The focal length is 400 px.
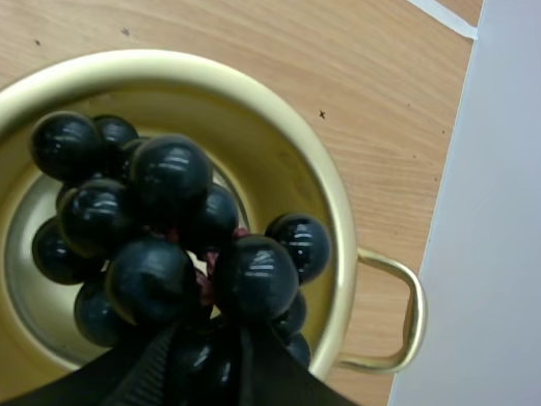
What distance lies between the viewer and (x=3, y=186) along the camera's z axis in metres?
0.148

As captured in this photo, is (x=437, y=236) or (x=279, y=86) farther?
(x=437, y=236)

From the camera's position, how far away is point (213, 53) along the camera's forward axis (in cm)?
22.0

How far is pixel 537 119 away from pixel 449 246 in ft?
0.320

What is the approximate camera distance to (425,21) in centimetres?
29.4

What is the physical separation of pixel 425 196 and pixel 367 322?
102mm

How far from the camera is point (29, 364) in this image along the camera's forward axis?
159 millimetres

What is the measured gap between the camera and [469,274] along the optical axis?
26.8 cm

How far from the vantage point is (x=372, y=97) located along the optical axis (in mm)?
275

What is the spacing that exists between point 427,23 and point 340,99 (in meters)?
0.098

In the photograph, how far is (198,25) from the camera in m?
0.215

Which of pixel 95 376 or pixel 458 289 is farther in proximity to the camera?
pixel 458 289

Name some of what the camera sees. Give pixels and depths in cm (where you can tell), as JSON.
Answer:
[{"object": "glossy grapes", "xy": [159, 243]}, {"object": "loop handle", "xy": [409, 313], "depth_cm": 17.6}]

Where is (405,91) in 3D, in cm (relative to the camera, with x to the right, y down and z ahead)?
(9.5, -7.8, 28.8)

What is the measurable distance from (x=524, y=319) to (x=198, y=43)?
239 mm

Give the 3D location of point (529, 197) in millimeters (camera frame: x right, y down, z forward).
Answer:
(158, -3, 249)

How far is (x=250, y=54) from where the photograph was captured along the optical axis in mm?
231

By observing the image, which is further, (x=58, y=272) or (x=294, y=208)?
(x=294, y=208)
